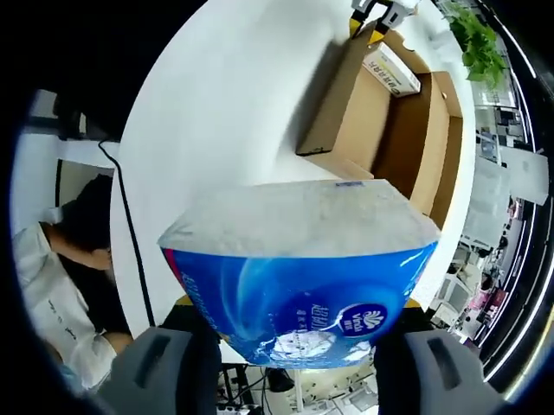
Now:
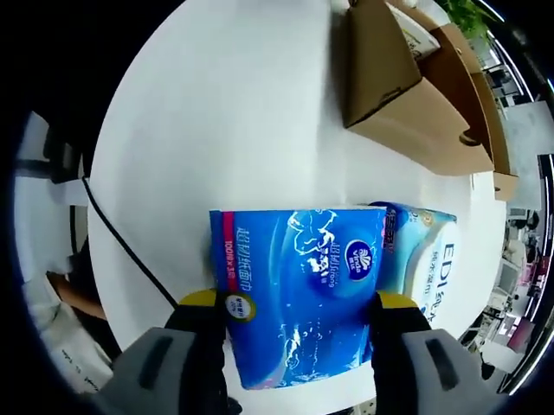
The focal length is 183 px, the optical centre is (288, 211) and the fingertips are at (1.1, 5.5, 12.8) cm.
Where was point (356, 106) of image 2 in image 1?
[305, 141]
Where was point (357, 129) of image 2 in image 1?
[305, 158]
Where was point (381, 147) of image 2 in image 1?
[327, 173]
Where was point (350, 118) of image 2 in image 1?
[299, 148]
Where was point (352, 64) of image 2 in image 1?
[322, 101]
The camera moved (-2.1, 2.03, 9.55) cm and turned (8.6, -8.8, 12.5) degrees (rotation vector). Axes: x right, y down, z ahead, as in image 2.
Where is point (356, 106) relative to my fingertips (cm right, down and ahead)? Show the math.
In image 1: (305, 141)
Lens distortion: too large to triangulate
Depth ≈ 13.4 cm
Right of the camera ≈ 6.0 cm
Down from the camera ≈ -9.2 cm
Offset = (right, down, depth) - fingertips = (6.0, -9.2, 13.4) - (1.1, 5.5, 12.8) = (4.9, -14.7, 0.6) cm
Would closing now pinch that exact spot? no
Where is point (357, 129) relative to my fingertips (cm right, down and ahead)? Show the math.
In image 1: (305, 158)
Lens distortion: too large to triangulate
Depth ≈ 14.4 cm
Right of the camera ≈ 6.2 cm
Down from the camera ≈ -7.4 cm
Offset = (right, down, depth) - fingertips = (6.2, -7.4, 14.4) - (1.1, 5.5, 12.8) = (5.1, -12.9, 1.6) cm
Would closing now pinch that exact spot? no
